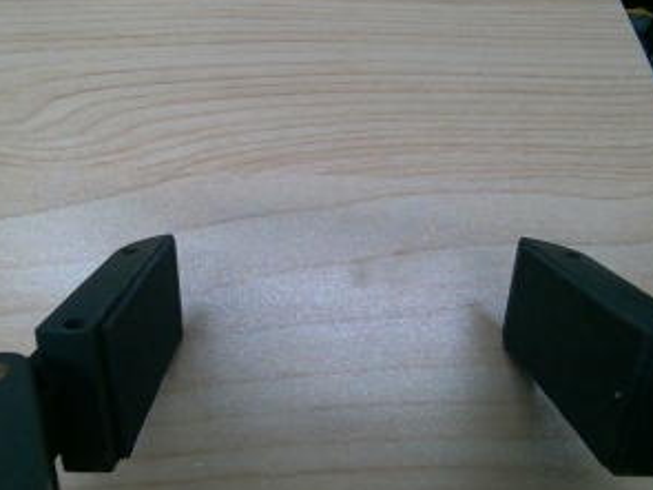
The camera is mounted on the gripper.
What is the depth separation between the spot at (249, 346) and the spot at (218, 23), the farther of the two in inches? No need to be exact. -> Something like 2 inches.
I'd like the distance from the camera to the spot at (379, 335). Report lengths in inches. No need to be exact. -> 4 inches, roughly.
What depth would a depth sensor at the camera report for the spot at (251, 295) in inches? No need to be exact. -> Estimated at 4 inches.
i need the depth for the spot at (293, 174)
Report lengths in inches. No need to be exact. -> 5 inches.
